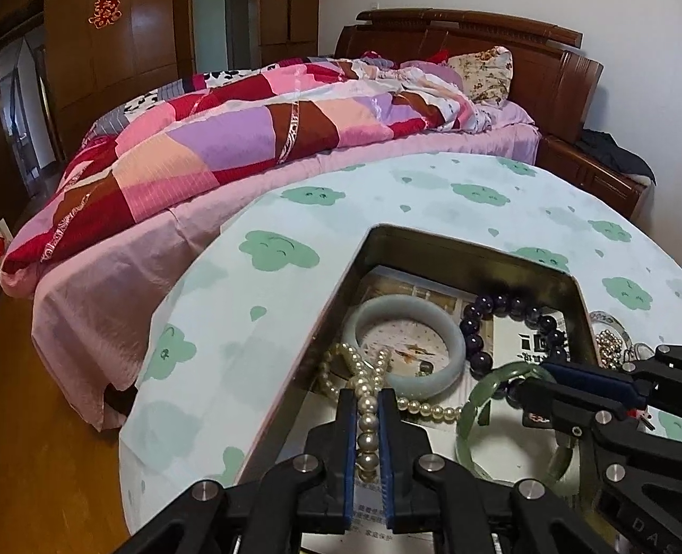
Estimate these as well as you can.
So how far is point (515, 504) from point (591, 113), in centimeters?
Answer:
191.7
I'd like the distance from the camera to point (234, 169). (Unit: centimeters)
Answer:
70.4
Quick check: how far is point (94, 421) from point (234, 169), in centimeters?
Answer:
75.3
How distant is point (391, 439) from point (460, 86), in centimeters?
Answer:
164.0
